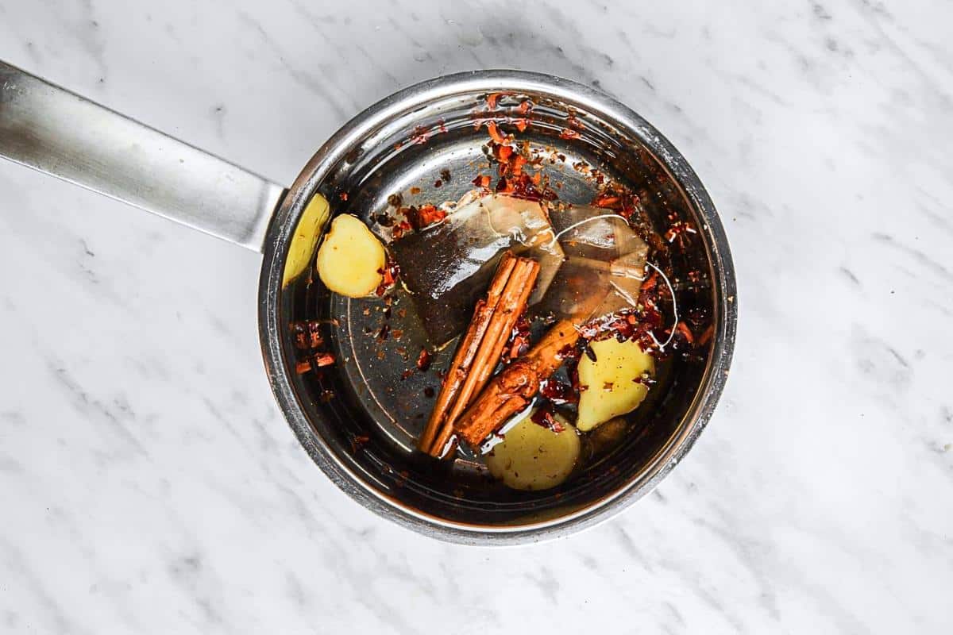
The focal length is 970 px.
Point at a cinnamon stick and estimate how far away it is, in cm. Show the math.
Location: (480, 348)
Opposite edges: (427, 452), (524, 259)
Apparent size = √((524 - 427)² + (452 - 259)²) = 216 px
Real size ≈ 8.0 cm
Depth = focal length · real size / apparent size = 970 · 8.0 / 216 = 35.9 cm
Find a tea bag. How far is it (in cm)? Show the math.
Location: (472, 257)
Opposite edges: (413, 294), (546, 213)
Apparent size = √((546 - 413)² + (294 - 213)²) = 156 px
Real size ≈ 5.8 cm
Depth = focal length · real size / apparent size = 970 · 5.8 / 156 = 36.1 cm
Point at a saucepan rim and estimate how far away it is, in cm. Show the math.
Location: (342, 149)
Opposite edges: (270, 225), (723, 382)
Apparent size = √((723 - 270)² + (382 - 225)²) = 479 px
Real size ≈ 15.9 cm
Depth = focal length · real size / apparent size = 970 · 15.9 / 479 = 32.2 cm
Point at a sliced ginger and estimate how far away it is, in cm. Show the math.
Location: (611, 381)
Opposite edges: (582, 431), (635, 342)
Apparent size = √((635 - 582)² + (431 - 342)²) = 104 px
Real size ≈ 3.8 cm
Depth = focal length · real size / apparent size = 970 · 3.8 / 104 = 35.4 cm
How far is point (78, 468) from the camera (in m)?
0.387
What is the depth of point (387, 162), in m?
0.365
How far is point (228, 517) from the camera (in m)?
0.383
